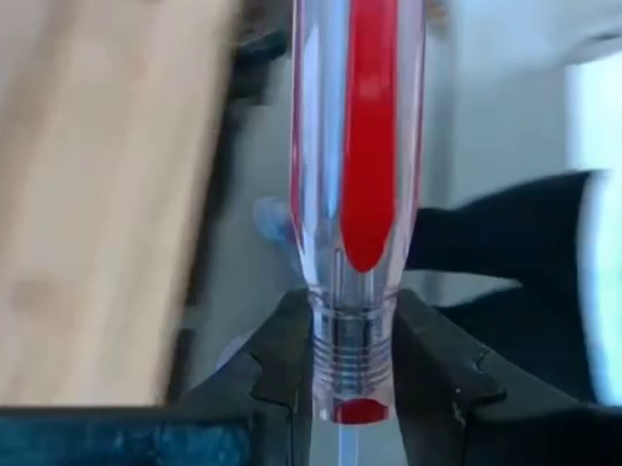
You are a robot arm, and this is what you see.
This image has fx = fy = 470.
I want to know how far pixel (541, 125) is from the camera. Measure in m. Answer in JSON.
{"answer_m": 2.69}
Pixel (211, 99) — depth? Measure in m. Answer in JSON.
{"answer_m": 0.33}
Quick one: how much further out is pixel (541, 83) than pixel (467, 26)? Measure in m. Answer in JSON.
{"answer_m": 0.52}
Where along the depth axis is pixel (58, 270), counting from the camera? Measure in m. Answer in JSON.
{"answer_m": 0.25}
In this image, is pixel (461, 41) over 3 m away from the camera? Answer in JSON.
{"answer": false}
Say how far pixel (461, 41) is from pixel (57, 195). Measure in m. Answer in JSON.
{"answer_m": 2.26}
